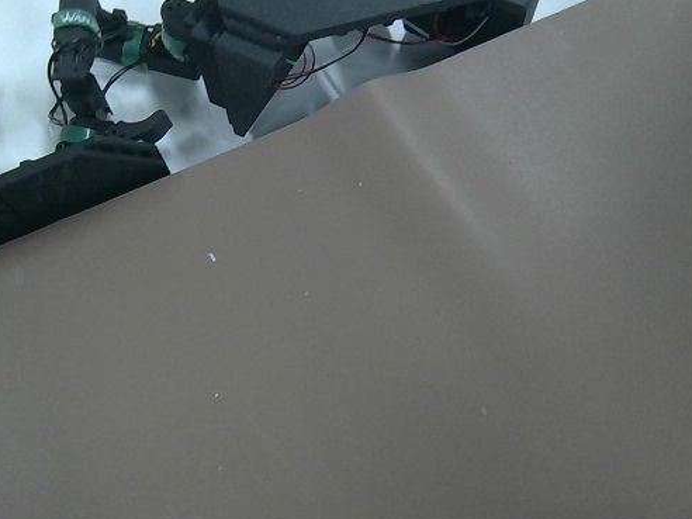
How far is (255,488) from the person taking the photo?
0.37 meters

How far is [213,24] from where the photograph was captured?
0.50 m

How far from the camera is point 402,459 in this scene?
0.38 meters

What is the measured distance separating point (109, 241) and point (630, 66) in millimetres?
393

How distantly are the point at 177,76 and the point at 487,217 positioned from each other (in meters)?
0.35

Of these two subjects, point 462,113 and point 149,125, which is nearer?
point 462,113

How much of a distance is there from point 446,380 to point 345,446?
73 millimetres

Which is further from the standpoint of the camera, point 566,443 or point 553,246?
point 553,246

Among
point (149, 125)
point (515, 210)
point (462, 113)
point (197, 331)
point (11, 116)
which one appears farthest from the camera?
point (11, 116)

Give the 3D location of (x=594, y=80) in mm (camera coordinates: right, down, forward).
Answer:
(178, -129, 485)

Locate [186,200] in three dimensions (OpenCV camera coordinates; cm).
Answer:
(-11.2, -4.2, 45.4)

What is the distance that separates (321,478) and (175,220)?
0.656ft

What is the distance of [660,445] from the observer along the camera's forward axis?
0.38 meters

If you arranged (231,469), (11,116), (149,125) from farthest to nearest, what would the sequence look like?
(11,116)
(149,125)
(231,469)

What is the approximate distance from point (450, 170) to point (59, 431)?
12.02 inches

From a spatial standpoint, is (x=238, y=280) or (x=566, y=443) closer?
(x=566, y=443)

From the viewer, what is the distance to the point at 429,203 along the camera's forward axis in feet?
1.47

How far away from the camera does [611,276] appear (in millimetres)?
422

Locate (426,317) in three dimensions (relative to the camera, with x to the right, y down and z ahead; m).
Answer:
(0.051, 0.036, 0.414)

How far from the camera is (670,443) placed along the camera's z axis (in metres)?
0.38

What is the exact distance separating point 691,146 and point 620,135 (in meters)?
0.05

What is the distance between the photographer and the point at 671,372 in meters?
0.40

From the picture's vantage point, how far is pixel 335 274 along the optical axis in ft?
1.40
